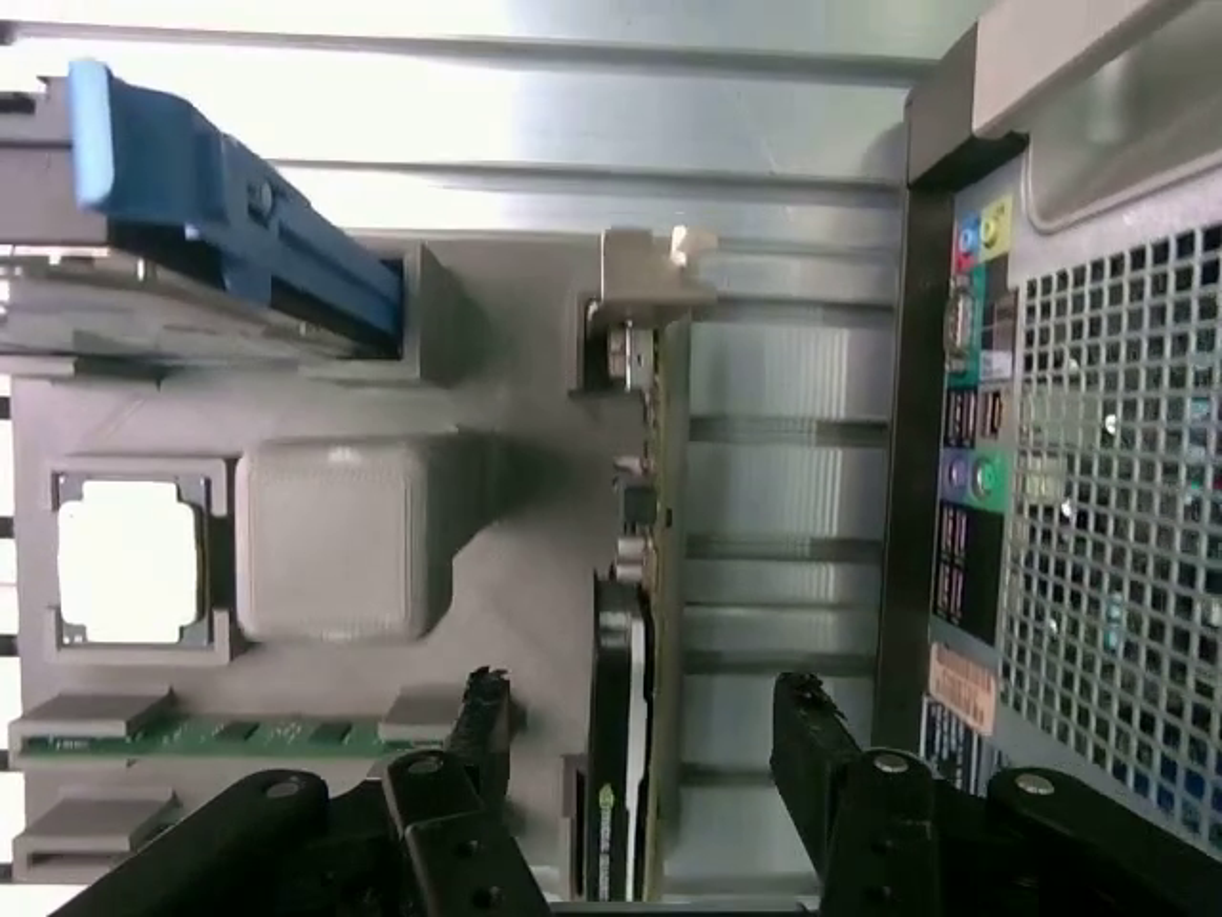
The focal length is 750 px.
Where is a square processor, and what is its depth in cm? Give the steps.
Location: (125, 558)
Edges: (127, 482), (127, 642)
Apparent span = 642 - 482 = 160 px
Actual span ~ 4.9 cm
Depth = focal length * actual span / apparent span = 750 * 4.9 / 160 = 23.0 cm
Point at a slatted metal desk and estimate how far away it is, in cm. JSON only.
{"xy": [573, 115], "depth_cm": 24.4}
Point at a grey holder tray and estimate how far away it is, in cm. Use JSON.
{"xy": [516, 554], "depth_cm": 24.7}
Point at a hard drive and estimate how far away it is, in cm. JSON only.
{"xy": [210, 191], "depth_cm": 10.0}
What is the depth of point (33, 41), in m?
0.242
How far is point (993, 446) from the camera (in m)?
0.206
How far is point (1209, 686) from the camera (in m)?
0.133
